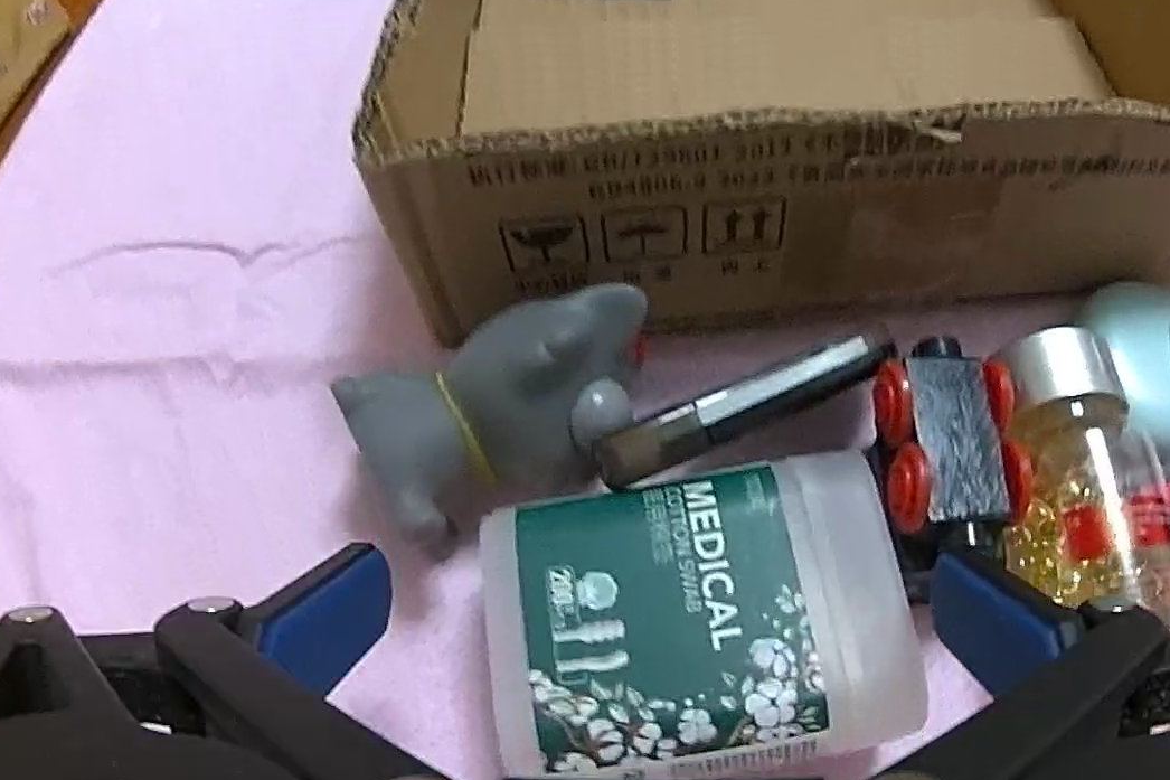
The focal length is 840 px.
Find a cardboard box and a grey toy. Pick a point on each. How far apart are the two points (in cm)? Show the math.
Cardboard box: pixel (928, 140), depth ≈ 17.9 cm
Grey toy: pixel (531, 393), depth ≈ 17.5 cm
Gap in the image plane ≈ 10.5 cm
Depth gap = 17.9 − 17.5 = 0.4 cm
Distance = √(gap in the image plane² + depth gap²) = √(10.5² + 0.4²) = 10.5 cm
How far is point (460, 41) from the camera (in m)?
0.271
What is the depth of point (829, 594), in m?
0.154
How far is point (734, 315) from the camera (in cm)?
23.1
